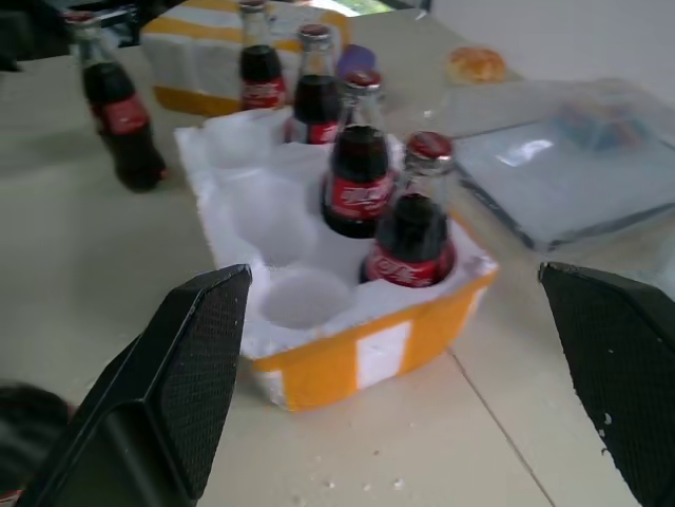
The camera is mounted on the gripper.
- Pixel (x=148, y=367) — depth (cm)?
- 6.0 centimeters
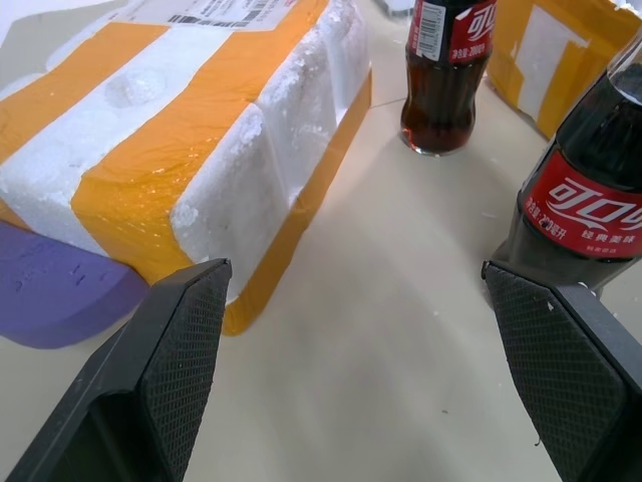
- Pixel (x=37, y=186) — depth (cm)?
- 17.9 centimeters
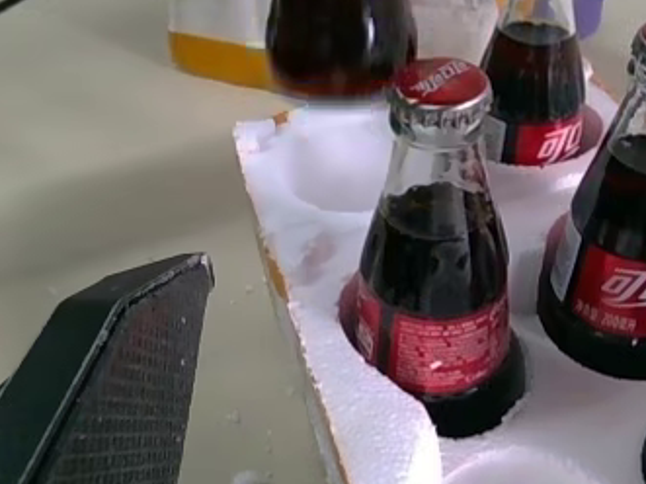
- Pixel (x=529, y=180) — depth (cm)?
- 33.2 centimeters
